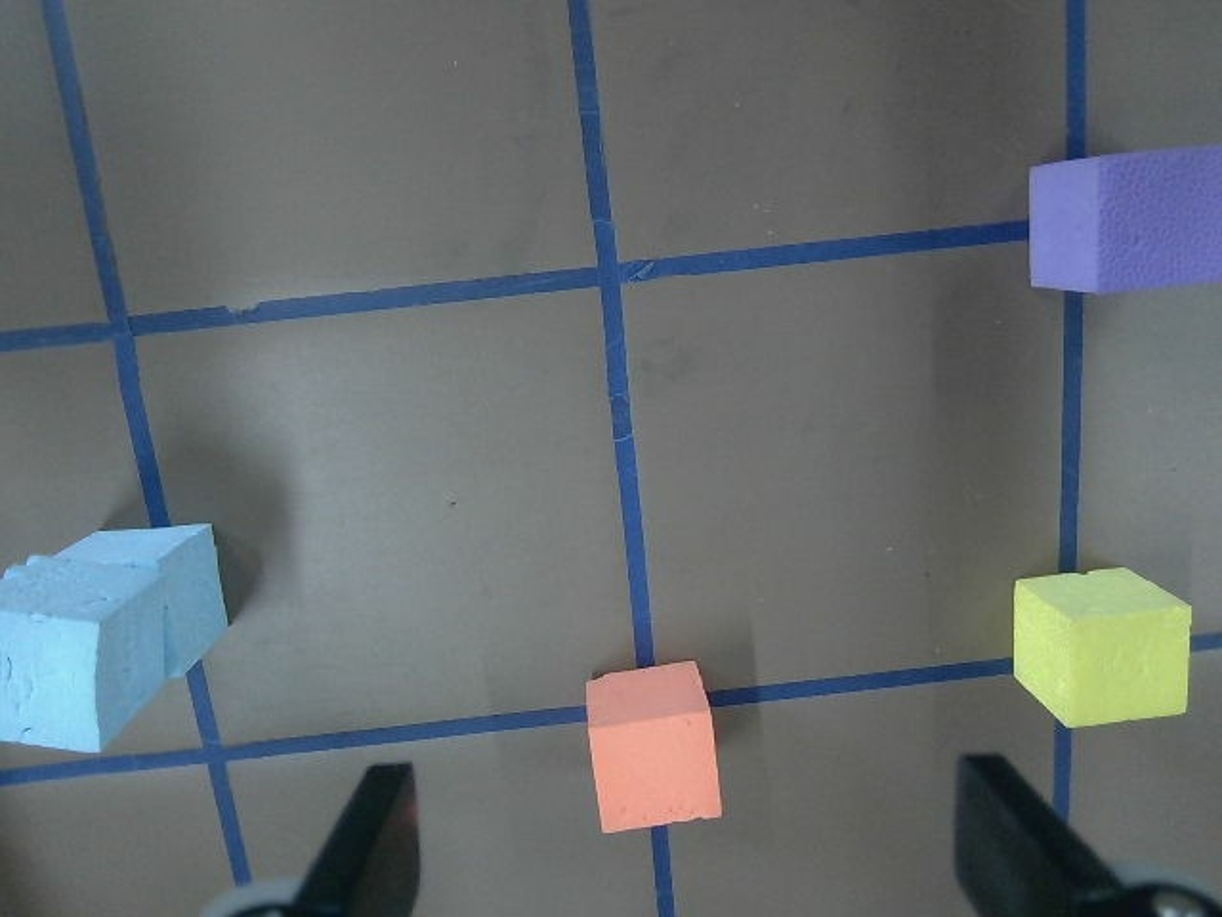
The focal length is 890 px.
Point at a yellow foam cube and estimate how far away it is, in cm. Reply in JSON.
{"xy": [1100, 635], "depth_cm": 43.2}
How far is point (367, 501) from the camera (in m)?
0.47
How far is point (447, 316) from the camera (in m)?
0.45
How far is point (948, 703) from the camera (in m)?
0.51
